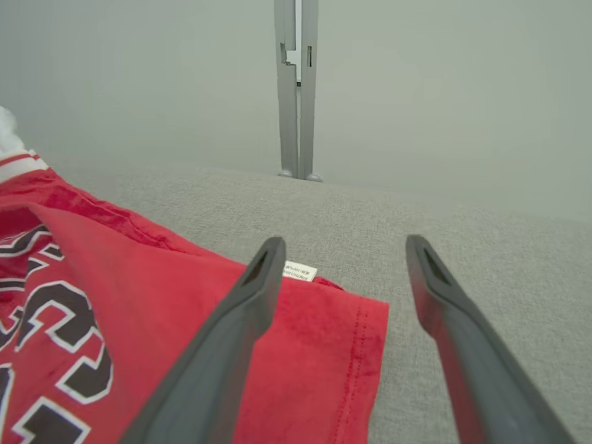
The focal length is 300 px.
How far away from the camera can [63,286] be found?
7.64 inches

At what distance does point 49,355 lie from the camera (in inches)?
6.55

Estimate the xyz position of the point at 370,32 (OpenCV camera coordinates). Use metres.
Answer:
(0.135, -0.341, 0.532)

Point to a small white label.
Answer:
(300, 271)

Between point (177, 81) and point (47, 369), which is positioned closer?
point (47, 369)

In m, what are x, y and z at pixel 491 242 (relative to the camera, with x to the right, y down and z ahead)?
(0.200, 0.022, 0.289)

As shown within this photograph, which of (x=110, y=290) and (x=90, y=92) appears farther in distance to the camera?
(x=90, y=92)

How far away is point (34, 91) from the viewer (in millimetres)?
822

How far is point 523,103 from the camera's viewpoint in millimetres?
510

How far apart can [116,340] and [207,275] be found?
0.059 meters

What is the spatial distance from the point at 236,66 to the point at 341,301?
0.598m

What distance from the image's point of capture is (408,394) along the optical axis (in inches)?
6.67

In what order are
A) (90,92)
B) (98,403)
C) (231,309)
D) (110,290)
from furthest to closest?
1. (90,92)
2. (110,290)
3. (98,403)
4. (231,309)

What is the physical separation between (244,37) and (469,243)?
56.4 cm

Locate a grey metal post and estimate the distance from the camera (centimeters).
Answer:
(289, 93), 63.5 centimeters

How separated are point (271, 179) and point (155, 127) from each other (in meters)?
0.498

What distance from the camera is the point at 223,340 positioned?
0.071 m

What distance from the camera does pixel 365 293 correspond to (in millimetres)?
231

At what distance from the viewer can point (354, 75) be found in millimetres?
578
